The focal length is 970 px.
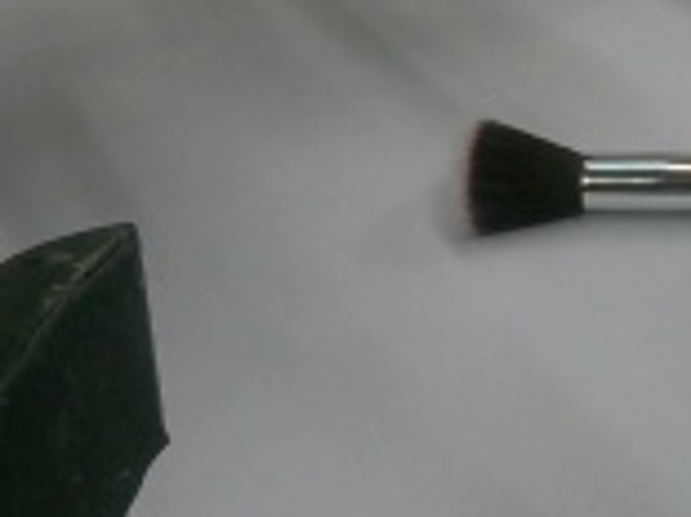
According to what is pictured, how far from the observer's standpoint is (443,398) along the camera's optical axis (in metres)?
0.203

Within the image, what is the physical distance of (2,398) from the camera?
2.97 inches

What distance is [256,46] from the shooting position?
12.30 inches

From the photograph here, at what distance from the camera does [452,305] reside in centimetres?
22.0

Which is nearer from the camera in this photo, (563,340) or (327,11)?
(563,340)

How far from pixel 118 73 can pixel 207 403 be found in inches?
5.56

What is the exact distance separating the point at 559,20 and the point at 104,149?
0.455 feet

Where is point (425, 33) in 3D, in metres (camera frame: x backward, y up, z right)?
(-0.297, 0.068, 0.025)

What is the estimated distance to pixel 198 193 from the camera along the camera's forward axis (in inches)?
10.58

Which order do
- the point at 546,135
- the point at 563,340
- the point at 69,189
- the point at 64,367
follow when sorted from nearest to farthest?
the point at 64,367 → the point at 563,340 → the point at 546,135 → the point at 69,189

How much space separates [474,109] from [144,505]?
135 mm

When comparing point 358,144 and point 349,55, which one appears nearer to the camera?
point 358,144

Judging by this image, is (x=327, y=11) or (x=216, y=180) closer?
(x=216, y=180)

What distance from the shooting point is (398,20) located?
0.305 m

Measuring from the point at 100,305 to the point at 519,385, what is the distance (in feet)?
0.411

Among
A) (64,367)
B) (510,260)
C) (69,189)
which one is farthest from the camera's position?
(69,189)

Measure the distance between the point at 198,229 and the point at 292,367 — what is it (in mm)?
57

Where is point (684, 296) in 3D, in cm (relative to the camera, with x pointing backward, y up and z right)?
(-20.5, -0.8, 7.4)

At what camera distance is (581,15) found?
0.285 meters

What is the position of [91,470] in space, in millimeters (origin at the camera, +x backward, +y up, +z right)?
(-89, -19, -22)

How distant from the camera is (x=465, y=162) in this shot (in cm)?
25.3

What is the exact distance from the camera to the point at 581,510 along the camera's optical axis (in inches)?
6.97

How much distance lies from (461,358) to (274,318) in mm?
48
